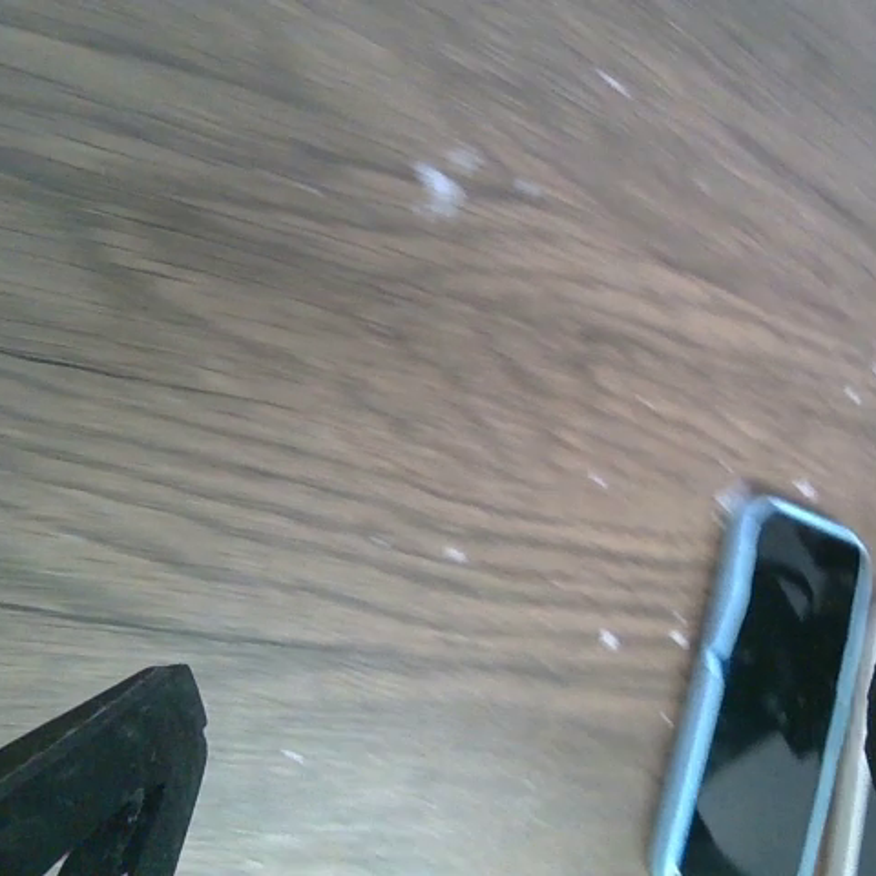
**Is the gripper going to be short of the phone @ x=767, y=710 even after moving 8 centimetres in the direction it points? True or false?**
true

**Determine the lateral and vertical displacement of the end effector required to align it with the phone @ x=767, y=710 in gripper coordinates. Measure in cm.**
9.2 centimetres to the right, then 13.9 centimetres down

